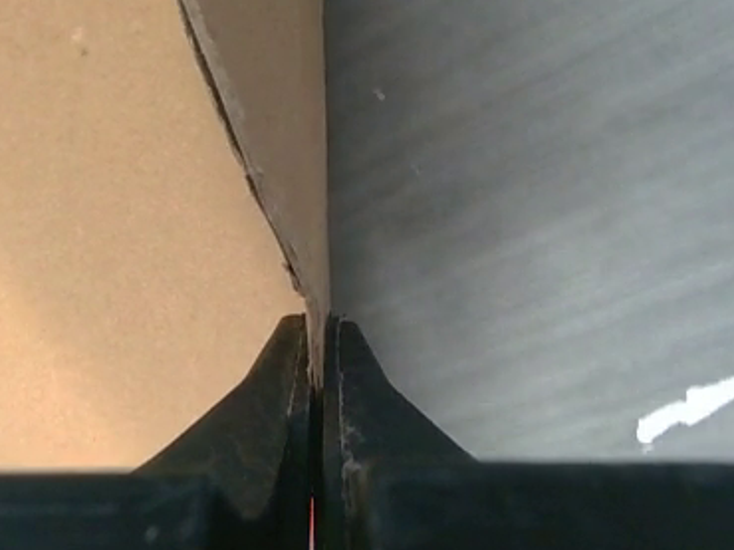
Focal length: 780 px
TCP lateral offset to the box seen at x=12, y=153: 0.069 m left.
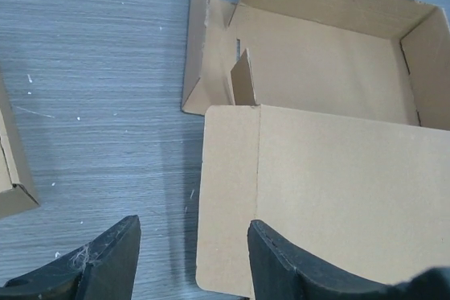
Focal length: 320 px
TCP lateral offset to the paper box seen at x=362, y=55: 0.231 m right.
